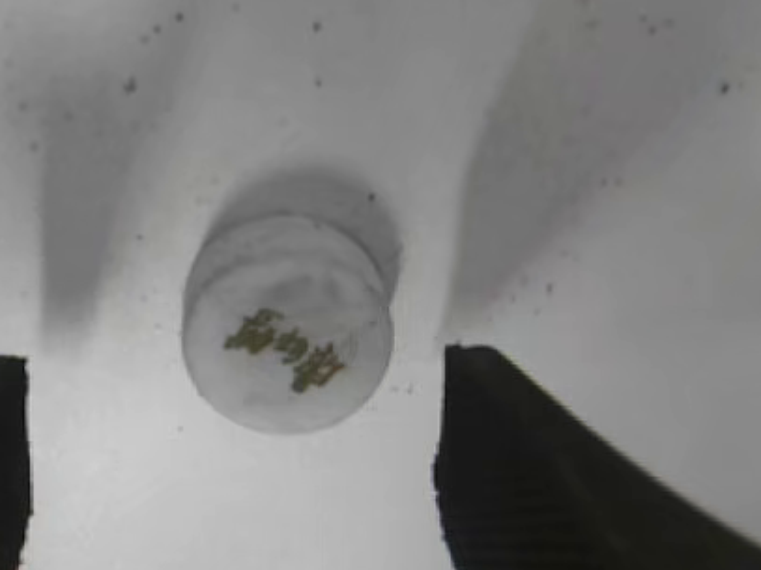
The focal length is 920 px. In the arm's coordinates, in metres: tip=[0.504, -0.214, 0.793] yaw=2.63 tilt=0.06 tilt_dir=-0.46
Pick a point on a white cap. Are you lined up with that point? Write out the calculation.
White cap: at (290, 320)
Where the gripper would land: (240, 385)
Error right in the image ≈ 0.006 m
Error up in the image ≈ 0.010 m
Image right, in the arm's axes = (cos(yaw), sin(yaw)) = (cos(2.63), sin(2.63)) = (-0.872, 0.490)
Image up, in the arm's axes = (-sin(yaw), cos(yaw)) = (-0.490, -0.872)
Move = error right * image right + error up * image up = 0.006 * (-0.872, 0.490) + 0.010 * (-0.490, -0.872) = (-0.010, -0.006) m
Target = tip + move = (0.504, -0.214) + (-0.010, -0.006) = (0.494, -0.220) m
Length of the move = sqrt((-0.010)^2 + (-0.006)^2) = 0.012 m
Lined up (within 0.02 m)? 0.012 < 0.02, so yes
